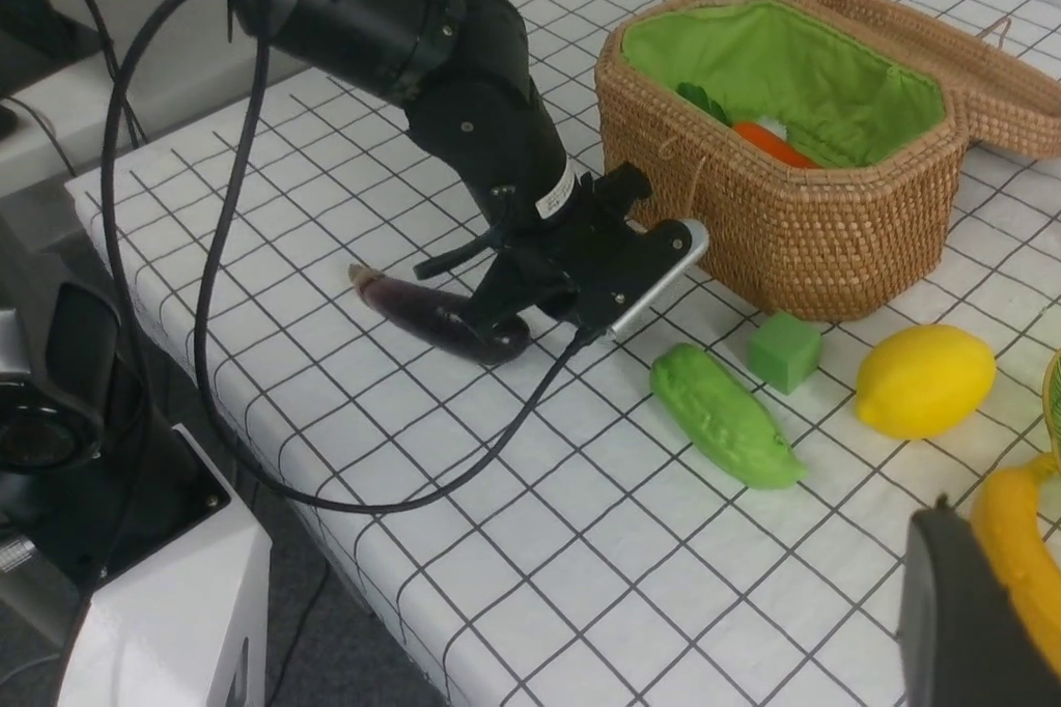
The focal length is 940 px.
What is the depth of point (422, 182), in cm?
82.2
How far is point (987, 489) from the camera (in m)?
0.535
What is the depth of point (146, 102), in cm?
96.3
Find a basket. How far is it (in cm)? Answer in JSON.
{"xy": [828, 236], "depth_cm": 60.0}
